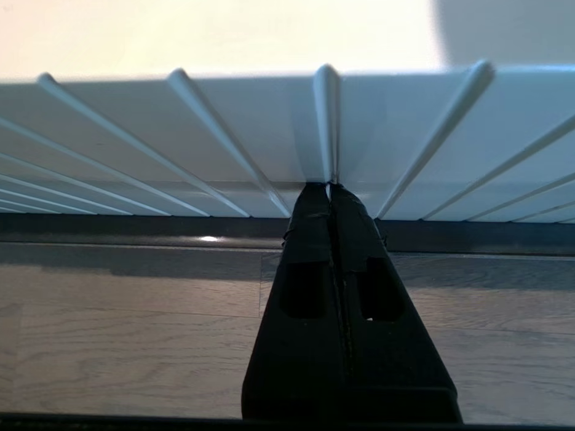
### The spot at pixel (x=495, y=345) is less than 100 cm from camera, true? Write 1 for yes and 0 for no.
1

### Give the depth of the spot at pixel (x=243, y=291) relative to the camera. (Unit: cm) Reply in plain English.
The camera is 47.5 cm from the spot at pixel (x=243, y=291).

### please estimate depth for the spot at pixel (x=107, y=374)
(Unit: cm) Reply in plain English.
I'd say 47.8 cm.

### How much distance separates the camera from the spot at pixel (x=547, y=393)? (Unit: cm) Reply in plain English.
42.3 cm, roughly.

### Give the 3D distance separating the spot at pixel (x=243, y=291) and the spot at pixel (x=547, y=393). (Unit: cm) Reply in plain English.
It comes to 35.3 cm.

### How far away does the spot at pixel (x=166, y=339) sit from the point where this was shot? (Unit: cm) Reply in plain English.
Roughly 47.7 cm from the viewpoint.

### What's the distance to the spot at pixel (x=437, y=283) from the camera position? (Unit: cm) Reply in plain English.
I'd estimate 45.3 cm.

